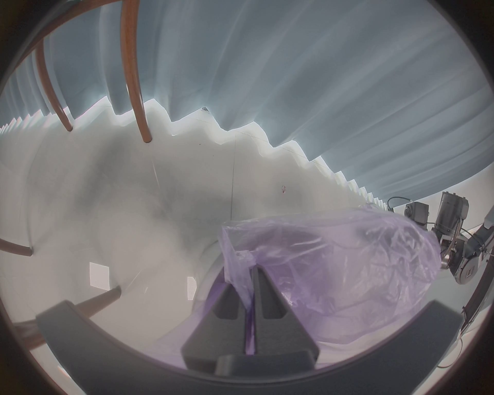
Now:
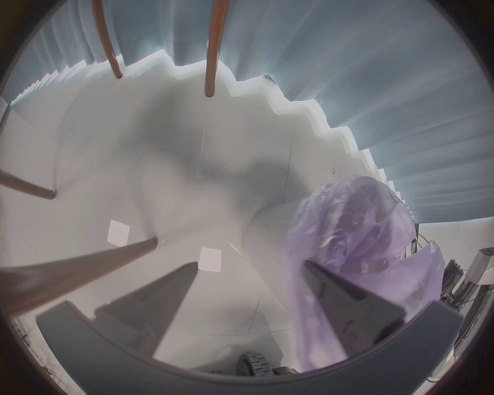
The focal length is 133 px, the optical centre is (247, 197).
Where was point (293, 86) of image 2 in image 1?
[226, 116]
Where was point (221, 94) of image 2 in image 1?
[161, 136]
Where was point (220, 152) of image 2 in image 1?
[162, 197]
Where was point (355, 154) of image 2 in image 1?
[307, 165]
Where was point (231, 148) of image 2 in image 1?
[172, 191]
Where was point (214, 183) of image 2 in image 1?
[160, 227]
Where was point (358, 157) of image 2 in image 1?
[311, 166]
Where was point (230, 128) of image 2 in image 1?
[170, 170]
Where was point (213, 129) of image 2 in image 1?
[154, 175]
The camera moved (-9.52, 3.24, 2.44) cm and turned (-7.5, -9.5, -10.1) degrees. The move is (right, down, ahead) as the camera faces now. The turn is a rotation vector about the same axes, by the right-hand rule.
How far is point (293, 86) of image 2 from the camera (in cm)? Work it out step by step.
Same point in image 1: (226, 116)
Lens distortion: too large to triangulate
Depth: about 31.7 cm
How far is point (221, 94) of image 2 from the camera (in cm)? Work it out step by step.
Same point in image 1: (161, 136)
Lens distortion: too large to triangulate
Depth: about 33.5 cm
